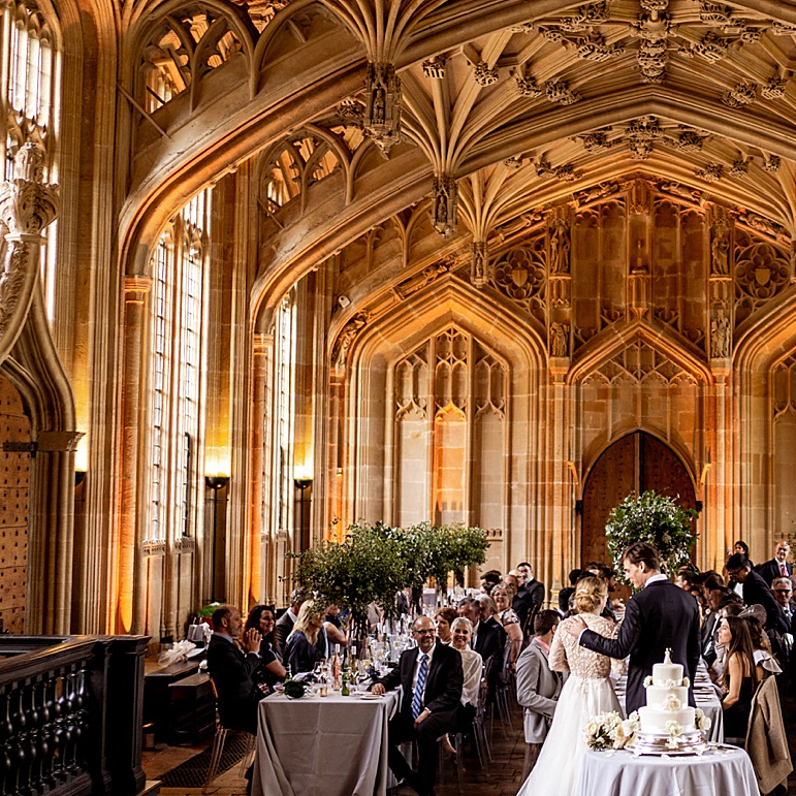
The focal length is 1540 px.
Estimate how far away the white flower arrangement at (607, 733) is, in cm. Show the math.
Edges: (583, 731), (636, 731)
Physical size ~ 24.3 cm
Apparent size = 636 - 583 = 53 px
Depth = focal length * physical size / apparent size = 1540 * 24.3 / 53 = 706.1 cm
